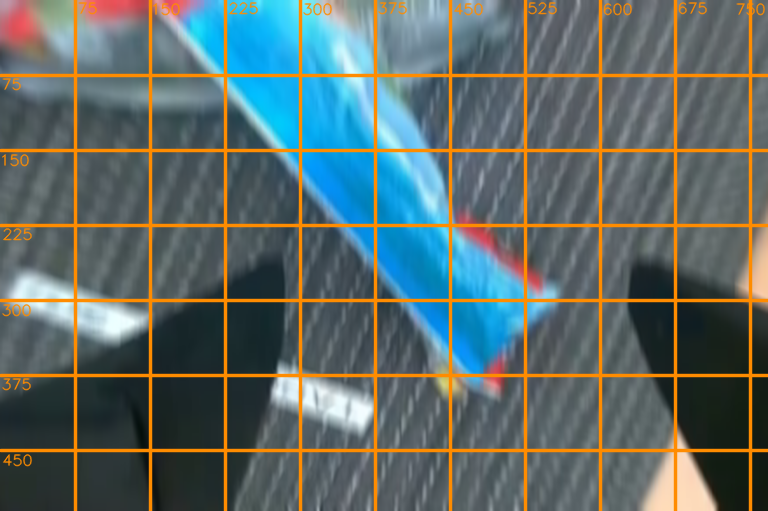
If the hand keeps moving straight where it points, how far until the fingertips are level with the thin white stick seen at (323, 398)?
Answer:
3.9 cm.
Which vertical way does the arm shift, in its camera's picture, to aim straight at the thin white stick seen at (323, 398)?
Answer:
Down.
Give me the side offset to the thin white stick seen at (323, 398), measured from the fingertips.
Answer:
3.2 cm to the left.
